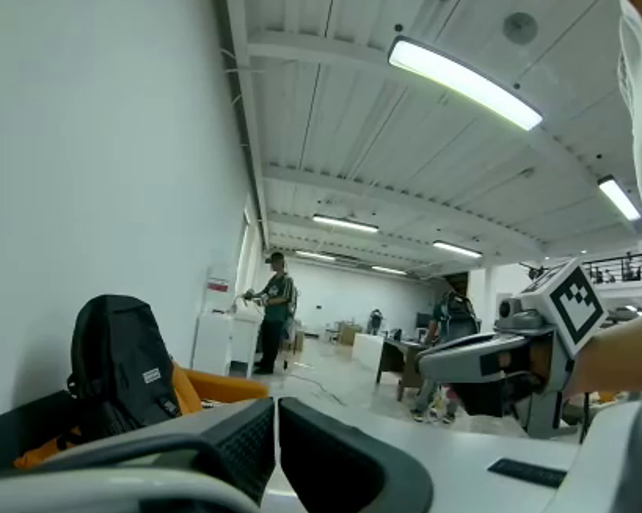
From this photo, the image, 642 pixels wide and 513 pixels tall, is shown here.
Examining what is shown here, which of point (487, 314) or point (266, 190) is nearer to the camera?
point (266, 190)

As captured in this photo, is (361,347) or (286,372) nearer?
(286,372)

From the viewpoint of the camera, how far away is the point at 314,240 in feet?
14.796

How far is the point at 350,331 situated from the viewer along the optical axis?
15.096 ft

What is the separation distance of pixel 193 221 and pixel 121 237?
0.758 m

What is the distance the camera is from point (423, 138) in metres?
2.290

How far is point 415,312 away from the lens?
16.549 ft

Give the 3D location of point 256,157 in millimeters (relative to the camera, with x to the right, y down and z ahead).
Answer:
(-702, -1153, 2583)

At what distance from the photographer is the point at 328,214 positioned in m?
4.210

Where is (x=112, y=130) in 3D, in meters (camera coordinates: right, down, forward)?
(-0.666, -0.453, 0.565)

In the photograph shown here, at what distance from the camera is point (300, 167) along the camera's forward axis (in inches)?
122.20

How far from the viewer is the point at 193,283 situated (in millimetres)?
1573

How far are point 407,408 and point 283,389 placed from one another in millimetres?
1510

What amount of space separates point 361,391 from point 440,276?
3477 mm

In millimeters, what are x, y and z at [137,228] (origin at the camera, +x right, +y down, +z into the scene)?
(-759, -140, 812)

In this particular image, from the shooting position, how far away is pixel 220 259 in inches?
77.30

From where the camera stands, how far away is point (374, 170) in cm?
299.0

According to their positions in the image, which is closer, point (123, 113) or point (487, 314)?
point (123, 113)

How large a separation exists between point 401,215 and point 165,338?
12.817 ft

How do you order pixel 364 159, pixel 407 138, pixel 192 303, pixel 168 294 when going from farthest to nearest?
1. pixel 364 159
2. pixel 407 138
3. pixel 192 303
4. pixel 168 294

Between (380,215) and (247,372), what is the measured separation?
331.6 centimetres

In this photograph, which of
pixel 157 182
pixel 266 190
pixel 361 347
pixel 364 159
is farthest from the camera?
pixel 361 347

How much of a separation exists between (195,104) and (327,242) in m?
3.528
